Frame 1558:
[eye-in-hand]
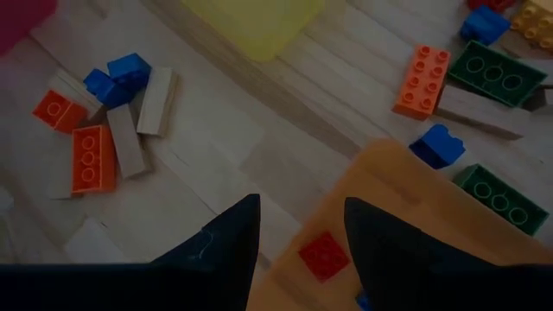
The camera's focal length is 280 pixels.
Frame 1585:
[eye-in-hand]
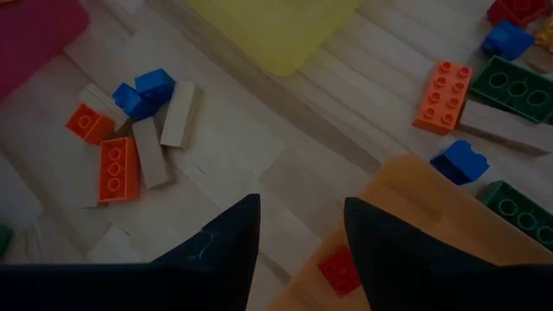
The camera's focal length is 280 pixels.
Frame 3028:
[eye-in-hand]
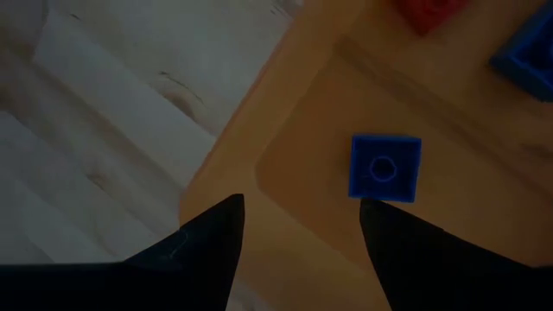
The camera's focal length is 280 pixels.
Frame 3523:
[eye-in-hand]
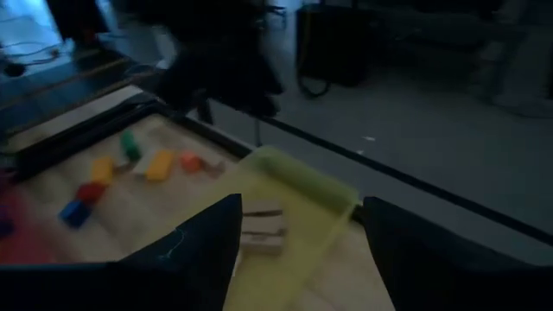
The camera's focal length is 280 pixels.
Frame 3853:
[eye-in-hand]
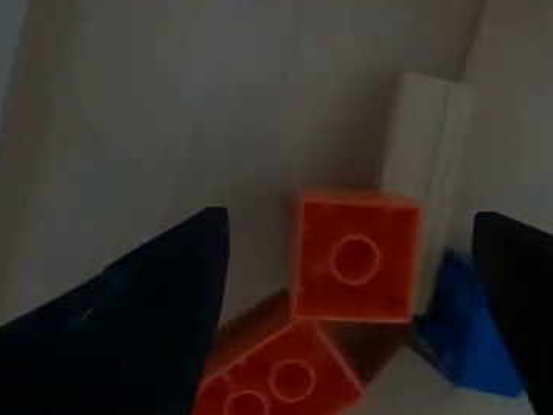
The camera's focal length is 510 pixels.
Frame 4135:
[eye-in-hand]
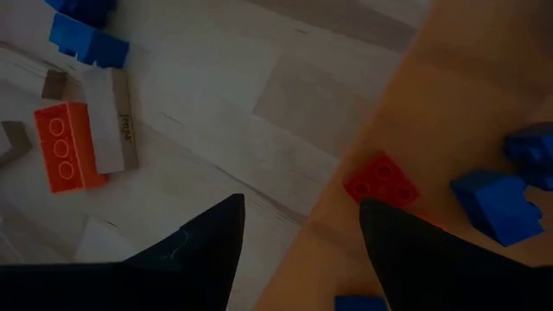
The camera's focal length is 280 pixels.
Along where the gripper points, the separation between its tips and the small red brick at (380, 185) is 5.2 cm.
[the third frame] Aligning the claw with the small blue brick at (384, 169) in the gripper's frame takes 4.3 cm right and 0.0 cm up.
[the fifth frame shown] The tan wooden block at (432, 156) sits 15.2 cm from the camera.
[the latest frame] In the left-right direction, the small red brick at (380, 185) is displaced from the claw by 4.9 cm right.
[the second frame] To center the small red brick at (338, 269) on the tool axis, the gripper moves 4.0 cm right and 11.8 cm down.
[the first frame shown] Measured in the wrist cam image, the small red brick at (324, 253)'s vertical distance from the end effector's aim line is 10.7 cm down.
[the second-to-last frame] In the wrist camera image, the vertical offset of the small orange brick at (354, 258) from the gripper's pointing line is 1.8 cm down.
